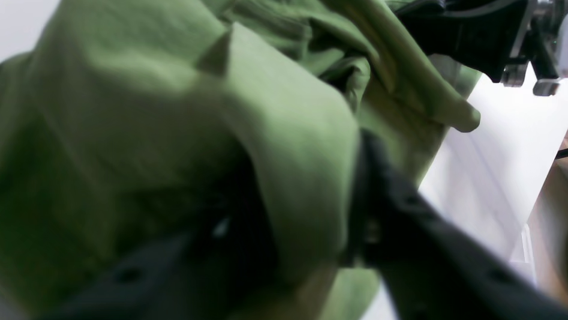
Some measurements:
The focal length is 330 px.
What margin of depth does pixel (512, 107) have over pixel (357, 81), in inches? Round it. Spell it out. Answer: four inches
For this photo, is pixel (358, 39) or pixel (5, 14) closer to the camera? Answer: pixel (5, 14)
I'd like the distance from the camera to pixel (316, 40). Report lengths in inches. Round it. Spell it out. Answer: eight inches
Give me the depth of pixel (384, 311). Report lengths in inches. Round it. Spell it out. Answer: eight inches
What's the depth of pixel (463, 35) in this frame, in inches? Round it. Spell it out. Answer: eight inches
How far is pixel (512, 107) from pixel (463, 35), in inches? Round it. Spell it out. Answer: five inches
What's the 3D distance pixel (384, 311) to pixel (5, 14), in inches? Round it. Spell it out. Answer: ten inches
